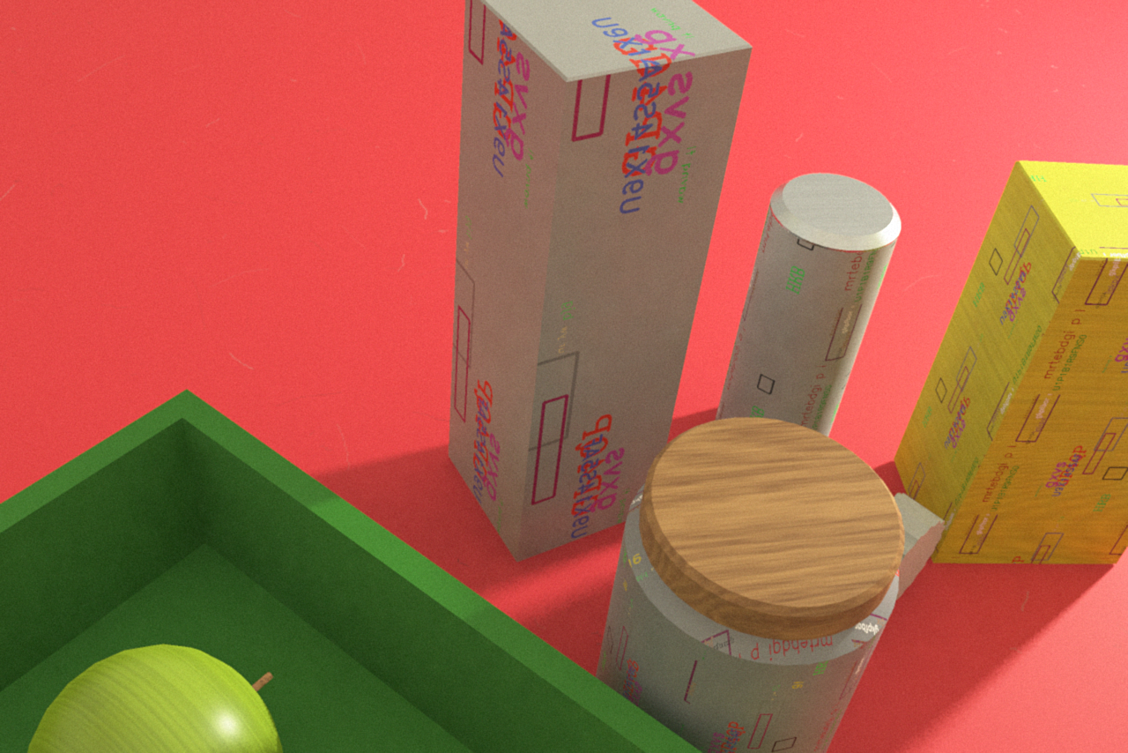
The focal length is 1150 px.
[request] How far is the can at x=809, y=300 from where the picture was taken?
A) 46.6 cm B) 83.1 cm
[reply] A) 46.6 cm
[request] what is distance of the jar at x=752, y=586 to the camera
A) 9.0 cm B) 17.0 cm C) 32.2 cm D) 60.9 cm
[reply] C) 32.2 cm
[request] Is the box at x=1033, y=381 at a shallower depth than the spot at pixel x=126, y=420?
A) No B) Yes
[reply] B) Yes
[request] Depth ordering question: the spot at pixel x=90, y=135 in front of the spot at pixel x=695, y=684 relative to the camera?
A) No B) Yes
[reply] A) No
